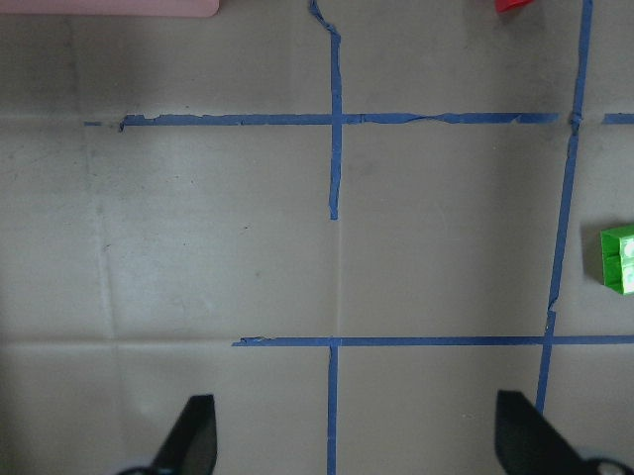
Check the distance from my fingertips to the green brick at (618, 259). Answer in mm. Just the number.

420

